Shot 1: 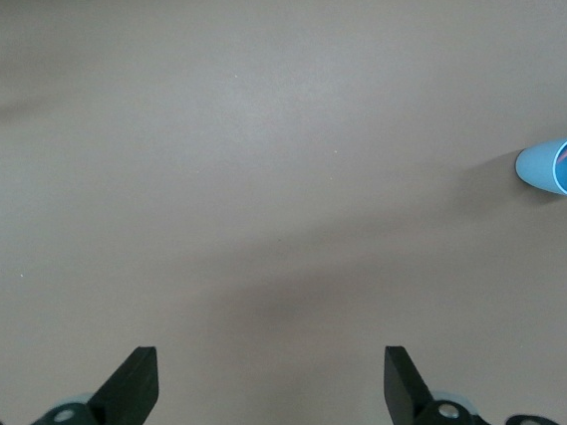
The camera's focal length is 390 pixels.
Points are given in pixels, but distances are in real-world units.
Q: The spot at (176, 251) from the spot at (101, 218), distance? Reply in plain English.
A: Roughly 12.1 cm.
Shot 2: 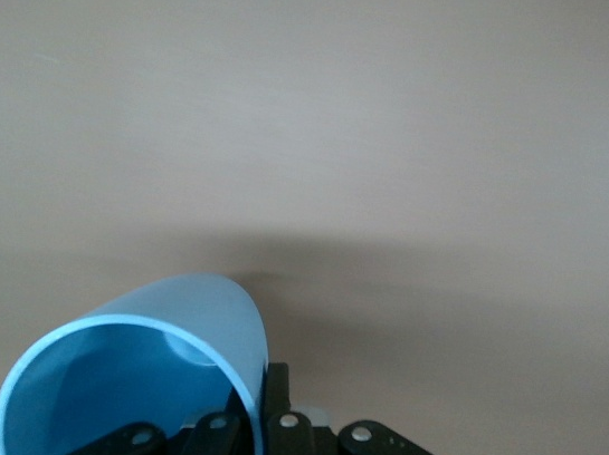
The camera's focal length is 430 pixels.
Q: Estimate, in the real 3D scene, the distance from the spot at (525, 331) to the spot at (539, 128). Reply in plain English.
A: About 13.9 cm apart.
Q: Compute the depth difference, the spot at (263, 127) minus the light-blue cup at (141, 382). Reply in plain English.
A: 9.7 cm behind.
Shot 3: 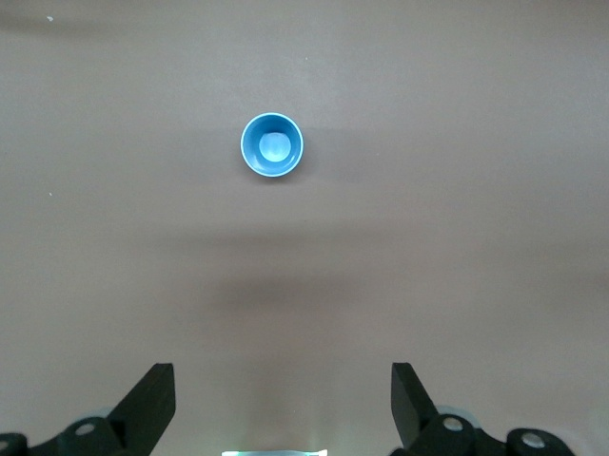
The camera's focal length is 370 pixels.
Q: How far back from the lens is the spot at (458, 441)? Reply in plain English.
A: 9.7 cm from the camera.
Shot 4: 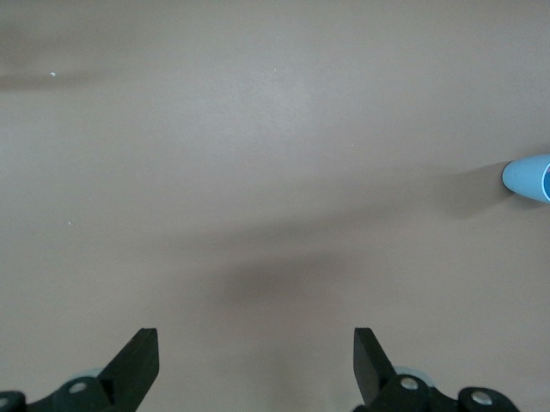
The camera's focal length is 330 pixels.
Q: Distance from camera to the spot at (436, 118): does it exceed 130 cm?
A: no
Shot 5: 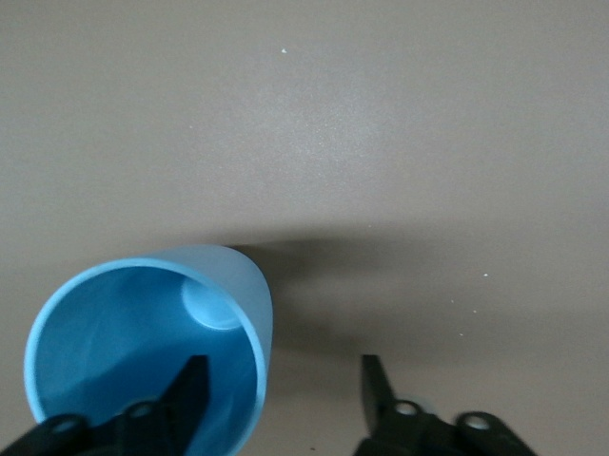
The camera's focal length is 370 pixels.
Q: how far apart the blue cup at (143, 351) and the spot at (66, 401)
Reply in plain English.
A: 4.9 cm
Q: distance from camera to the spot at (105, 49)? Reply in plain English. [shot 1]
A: Close to 53.8 cm.
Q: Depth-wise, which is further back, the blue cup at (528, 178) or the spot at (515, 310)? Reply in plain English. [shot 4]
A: The spot at (515, 310).
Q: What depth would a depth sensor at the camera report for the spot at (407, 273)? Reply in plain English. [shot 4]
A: It's roughly 60.1 cm from the lens.
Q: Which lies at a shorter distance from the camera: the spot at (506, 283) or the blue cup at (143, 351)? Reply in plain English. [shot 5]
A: The blue cup at (143, 351) is closer to the camera.
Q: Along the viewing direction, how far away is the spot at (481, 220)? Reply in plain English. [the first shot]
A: It's about 57.1 cm away.
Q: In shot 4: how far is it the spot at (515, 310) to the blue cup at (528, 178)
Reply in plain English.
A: Around 26.4 cm.
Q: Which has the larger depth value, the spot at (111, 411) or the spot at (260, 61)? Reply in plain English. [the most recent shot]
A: The spot at (260, 61) is further away.
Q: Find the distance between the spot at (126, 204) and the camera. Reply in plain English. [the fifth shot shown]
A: I'd say 21.4 cm.
